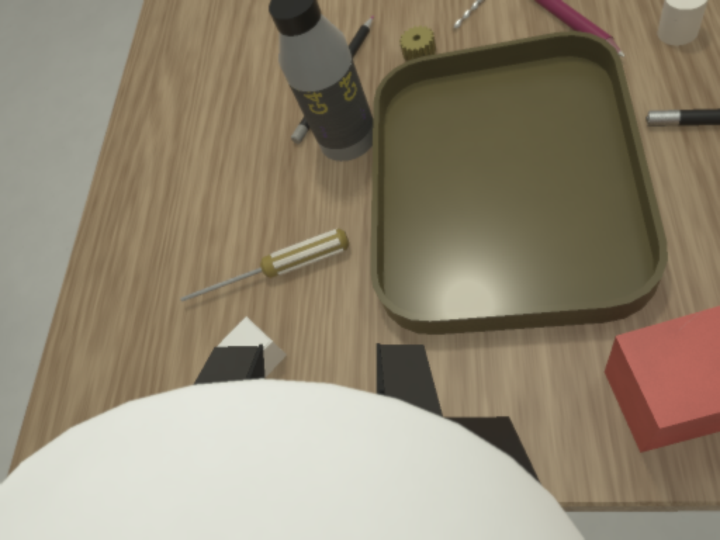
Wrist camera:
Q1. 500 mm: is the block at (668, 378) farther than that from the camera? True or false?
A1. False.

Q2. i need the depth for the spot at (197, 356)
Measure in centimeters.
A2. 41.1 cm.

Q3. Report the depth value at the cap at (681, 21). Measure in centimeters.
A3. 41.1 cm.

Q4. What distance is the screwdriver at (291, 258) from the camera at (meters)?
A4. 0.410 m.

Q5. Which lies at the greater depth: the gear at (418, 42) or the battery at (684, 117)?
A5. The gear.

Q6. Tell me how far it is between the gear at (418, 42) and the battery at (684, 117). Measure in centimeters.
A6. 20.5 cm.

